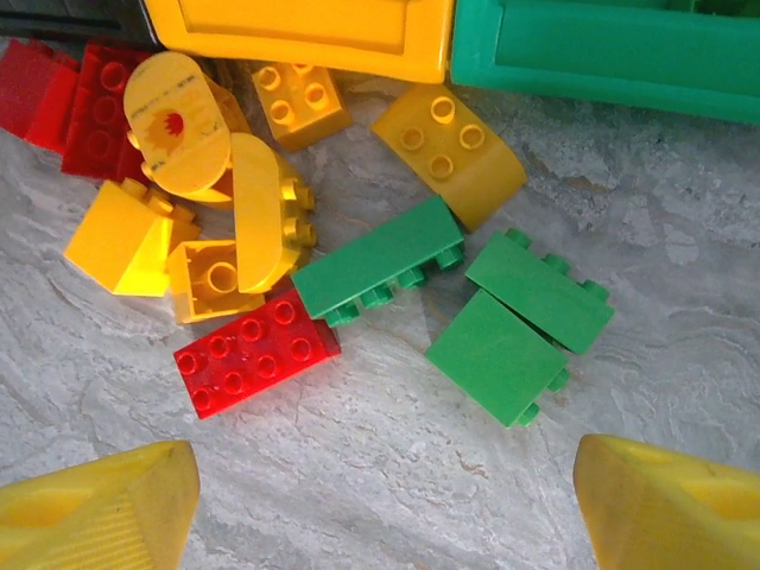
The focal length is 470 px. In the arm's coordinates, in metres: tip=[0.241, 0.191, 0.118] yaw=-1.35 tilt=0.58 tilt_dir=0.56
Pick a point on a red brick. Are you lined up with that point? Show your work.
Red brick: at (254, 352)
Spot straight below the gripper: (439, 394)
Error right in the image ≈ -0.073 m
Error up in the image ≈ 0.019 m
Image right, in the arm's axes = (cos(yaw), sin(yaw)) = (cos(-1.35), sin(-1.35)) = (0.219, -0.976)
Image up, in the arm's axes = (-sin(yaw), cos(yaw)) = (0.976, 0.219)
Move = error right × image right + error up × image up = -0.073 × (0.219, -0.976) + 0.019 × (0.976, 0.219) = (0.003, 0.075) m
Goal = tip + move = (0.241, 0.191) + (0.003, 0.075) = (0.244, 0.266) m
Length of the move = √(0.003² + 0.075²) = 0.075 m
Lined up (within 0.02 m)? 0.075 ≥ 0.02, so no
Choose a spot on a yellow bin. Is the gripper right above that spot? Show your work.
Yellow bin: at (310, 30)
Spot straight below the gripper: (439, 394)
Error right in the image ≈ -0.038 m
Error up in the image ≈ 0.140 m
Image right, in the arm's axes = (cos(yaw), sin(yaw)) = (cos(-1.35), sin(-1.35)) = (0.219, -0.976)
Image up, in the arm's axes = (-sin(yaw), cos(yaw)) = (0.976, 0.219)
Move = error right × image right + error up × image up = -0.038 × (0.219, -0.976) + 0.140 × (0.976, 0.219) = (0.128, 0.068) m
Goal = tip + move = (0.241, 0.191) + (0.128, 0.068) = (0.369, 0.259) m
Length of the move = √(0.128² + 0.068²) = 0.145 m
Lined up (within 0.02 m)? 0.145 ≥ 0.02, so no
